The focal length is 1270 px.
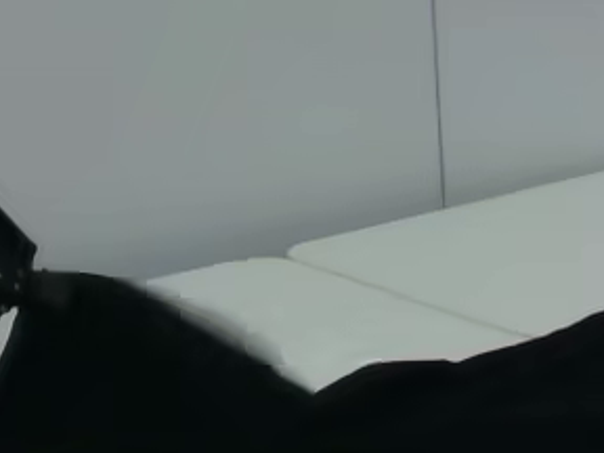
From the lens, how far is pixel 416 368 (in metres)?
0.651

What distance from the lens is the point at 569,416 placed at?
596 mm

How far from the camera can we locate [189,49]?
0.939 metres

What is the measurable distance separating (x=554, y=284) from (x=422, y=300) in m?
0.086

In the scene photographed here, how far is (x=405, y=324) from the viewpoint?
0.760m

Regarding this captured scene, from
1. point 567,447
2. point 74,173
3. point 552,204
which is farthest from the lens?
point 552,204

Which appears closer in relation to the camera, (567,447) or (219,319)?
(567,447)

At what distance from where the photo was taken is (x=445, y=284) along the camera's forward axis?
2.743 ft

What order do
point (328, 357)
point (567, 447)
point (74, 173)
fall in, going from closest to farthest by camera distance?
point (567, 447), point (328, 357), point (74, 173)

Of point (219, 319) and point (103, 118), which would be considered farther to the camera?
point (103, 118)

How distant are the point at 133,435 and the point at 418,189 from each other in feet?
1.722

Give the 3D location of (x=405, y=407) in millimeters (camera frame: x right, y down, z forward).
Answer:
(49, 85, 609)

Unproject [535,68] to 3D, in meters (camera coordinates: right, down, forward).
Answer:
(0.202, -0.137, 1.096)

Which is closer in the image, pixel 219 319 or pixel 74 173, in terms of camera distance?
pixel 219 319

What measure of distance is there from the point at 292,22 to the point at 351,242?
17.7 cm

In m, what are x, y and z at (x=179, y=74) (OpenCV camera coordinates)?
(-0.091, -0.113, 0.939)

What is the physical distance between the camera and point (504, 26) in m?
1.073

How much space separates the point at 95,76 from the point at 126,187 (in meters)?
0.086

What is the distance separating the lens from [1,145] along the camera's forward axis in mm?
882

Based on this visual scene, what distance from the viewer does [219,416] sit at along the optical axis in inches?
23.57

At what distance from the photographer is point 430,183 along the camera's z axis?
42.03 inches

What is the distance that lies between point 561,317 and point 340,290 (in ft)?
0.508

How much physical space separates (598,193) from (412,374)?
47.0 centimetres
